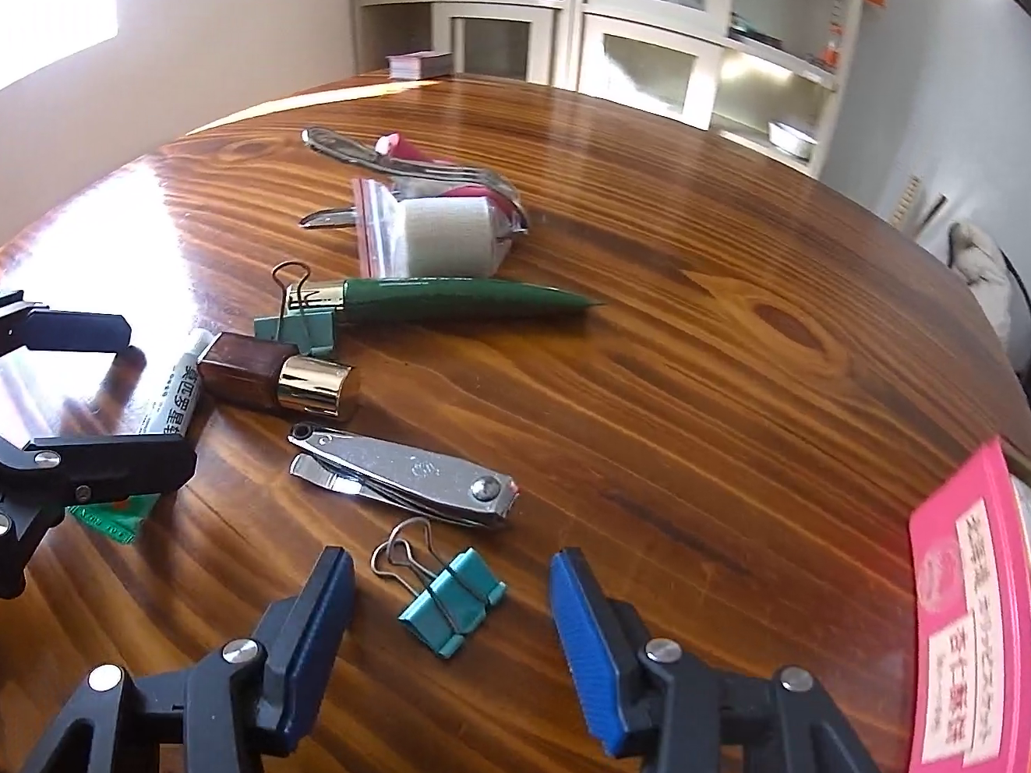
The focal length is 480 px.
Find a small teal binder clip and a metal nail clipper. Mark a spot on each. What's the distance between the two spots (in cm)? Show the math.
Small teal binder clip: at (449, 608), depth ~ 11.6 cm
Metal nail clipper: at (436, 485), depth ~ 13.1 cm
Gap in the image plane ~ 3.0 cm
Depth gap = 13.1 - 11.6 = 1.5 cm
Straight-line distance = sqrt(gap in the image plane**2 + depth gap**2) = sqrt(3.0**2 + 1.5**2) = 3.4 cm
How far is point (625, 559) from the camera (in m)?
0.131
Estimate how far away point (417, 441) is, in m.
0.157
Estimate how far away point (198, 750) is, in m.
0.049
